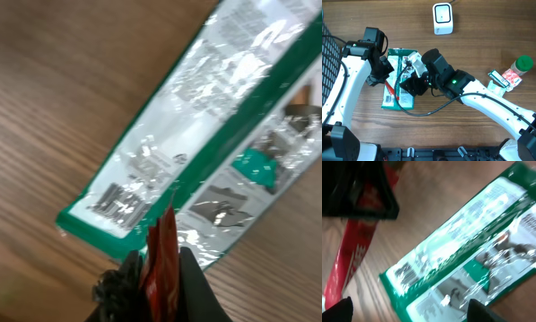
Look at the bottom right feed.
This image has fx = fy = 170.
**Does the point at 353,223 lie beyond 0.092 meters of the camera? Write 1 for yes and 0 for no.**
1

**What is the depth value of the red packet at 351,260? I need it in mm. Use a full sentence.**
In camera coordinates, the red packet at 351,260 has a depth of 119 millimeters.

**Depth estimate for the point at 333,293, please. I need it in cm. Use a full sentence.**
From where the picture was taken, the point at 333,293 is about 11.1 centimeters away.

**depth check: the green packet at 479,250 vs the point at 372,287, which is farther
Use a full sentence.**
In terms of distance to the camera, between the green packet at 479,250 and the point at 372,287 the larger belongs to the point at 372,287.

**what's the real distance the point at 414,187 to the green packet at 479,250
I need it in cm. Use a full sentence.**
The estimated distance from the green packet at 479,250 to the point at 414,187 is 18.6 centimeters.

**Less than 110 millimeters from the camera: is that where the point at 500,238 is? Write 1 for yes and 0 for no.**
0

